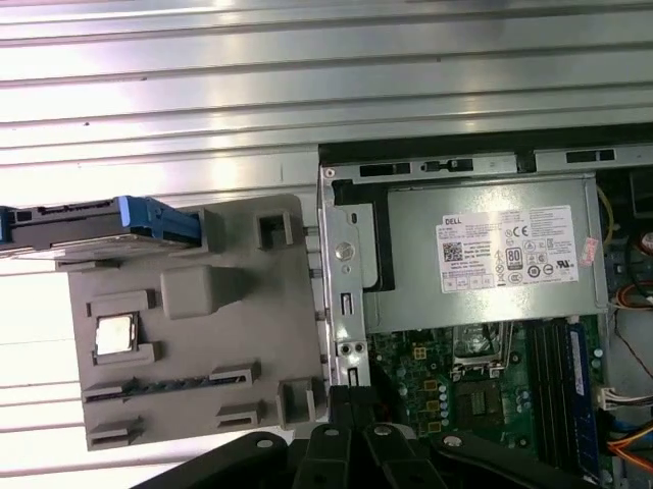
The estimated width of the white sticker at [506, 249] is four centimetres.
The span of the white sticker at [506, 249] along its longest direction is eight centimetres.
